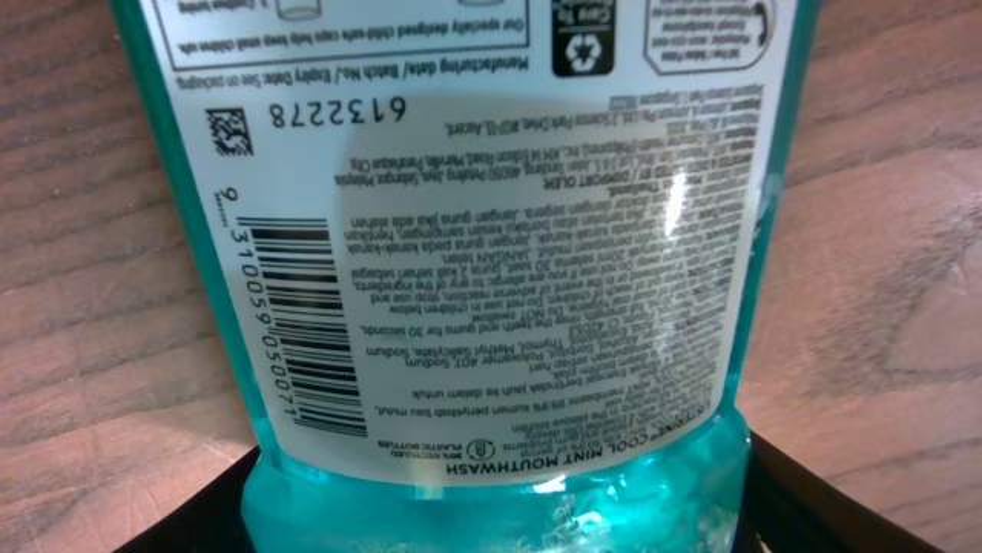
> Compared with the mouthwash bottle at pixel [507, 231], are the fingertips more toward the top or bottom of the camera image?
The fingertips are nearer the bottom of the camera image than the mouthwash bottle at pixel [507, 231].
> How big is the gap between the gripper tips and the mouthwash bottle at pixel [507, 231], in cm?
5.7cm in a straight line.
